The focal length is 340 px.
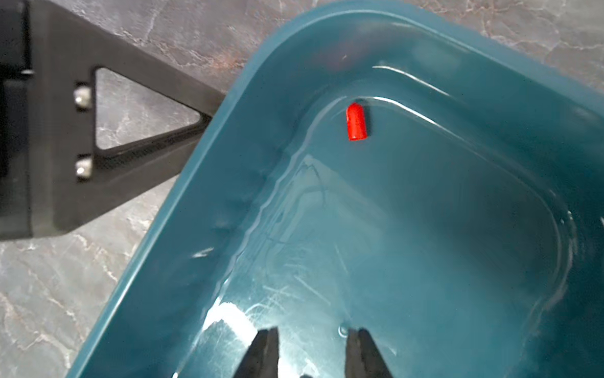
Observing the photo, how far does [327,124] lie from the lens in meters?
0.185

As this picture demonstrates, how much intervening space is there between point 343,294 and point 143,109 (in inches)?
6.41

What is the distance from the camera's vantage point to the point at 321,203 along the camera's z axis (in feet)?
0.607

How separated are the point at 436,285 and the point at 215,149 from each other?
0.119 m

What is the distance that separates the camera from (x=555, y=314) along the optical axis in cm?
15.4

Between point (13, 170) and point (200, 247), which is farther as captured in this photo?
point (200, 247)

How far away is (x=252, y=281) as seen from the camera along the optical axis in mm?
194

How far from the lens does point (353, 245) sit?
0.591 feet

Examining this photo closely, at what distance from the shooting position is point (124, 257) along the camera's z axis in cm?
22.0

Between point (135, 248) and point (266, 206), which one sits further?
point (135, 248)

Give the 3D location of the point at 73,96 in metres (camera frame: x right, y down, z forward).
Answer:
(-0.069, -0.026, 0.103)

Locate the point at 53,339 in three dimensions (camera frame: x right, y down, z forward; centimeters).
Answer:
(-15.9, 8.9, 23.2)

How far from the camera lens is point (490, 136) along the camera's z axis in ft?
0.522

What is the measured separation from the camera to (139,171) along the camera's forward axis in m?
0.126

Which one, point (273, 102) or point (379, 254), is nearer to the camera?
point (273, 102)

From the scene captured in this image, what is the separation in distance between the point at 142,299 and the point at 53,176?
65 millimetres

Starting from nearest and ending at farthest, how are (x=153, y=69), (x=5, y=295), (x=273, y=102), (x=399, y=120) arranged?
(x=153, y=69)
(x=273, y=102)
(x=399, y=120)
(x=5, y=295)

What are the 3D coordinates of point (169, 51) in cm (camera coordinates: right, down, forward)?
(-8.6, -8.3, 21.8)

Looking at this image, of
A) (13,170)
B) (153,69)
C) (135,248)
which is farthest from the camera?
(135,248)

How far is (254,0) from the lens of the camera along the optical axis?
20.3 cm

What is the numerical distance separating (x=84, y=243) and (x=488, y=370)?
0.785ft

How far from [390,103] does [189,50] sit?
13.0cm

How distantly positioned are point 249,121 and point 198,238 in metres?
0.056
